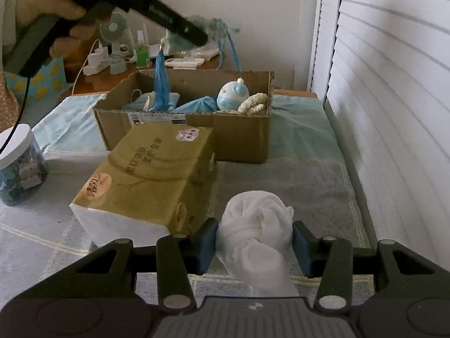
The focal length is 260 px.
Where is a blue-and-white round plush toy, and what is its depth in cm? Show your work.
Position in the image: (234, 93)
Endpoints: (217, 103), (247, 88)
Size in pixels = √((247 - 217)² + (103 - 88)²) = 34 px
True size ≈ 4.7 cm
Distance from the camera = focal length · true size / size in pixels = 260 · 4.7 / 34 = 35.9 cm
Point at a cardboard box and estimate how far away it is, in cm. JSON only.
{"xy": [242, 137], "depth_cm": 28.7}
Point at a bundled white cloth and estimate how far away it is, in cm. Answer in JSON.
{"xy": [253, 237], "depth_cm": 12.1}
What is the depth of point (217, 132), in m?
0.284
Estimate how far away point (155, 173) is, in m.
0.207
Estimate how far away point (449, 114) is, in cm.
13.8
